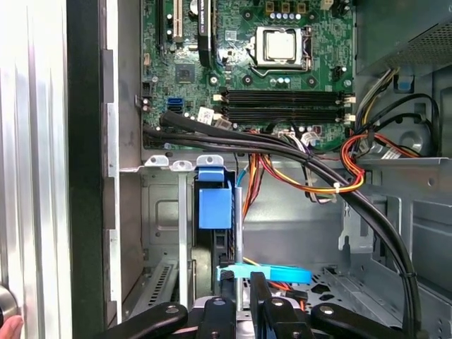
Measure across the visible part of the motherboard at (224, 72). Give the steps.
True span ≈ 24.6 cm
Endpoints: (142, 71), (352, 75)
Span in the image = √((352 - 142)² + (75 - 71)²) = 210 px
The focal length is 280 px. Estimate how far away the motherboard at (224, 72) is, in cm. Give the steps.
Distance from the camera = focal length × true span / span in the image = 280 × 24.6 / 210 = 32.8 cm
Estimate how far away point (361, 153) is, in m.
0.316
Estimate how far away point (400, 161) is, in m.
0.239
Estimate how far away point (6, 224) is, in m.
0.329
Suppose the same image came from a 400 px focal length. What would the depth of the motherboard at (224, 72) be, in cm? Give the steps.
Distance from the camera = focal length × true span / span in the image = 400 × 24.6 / 210 = 46.9 cm
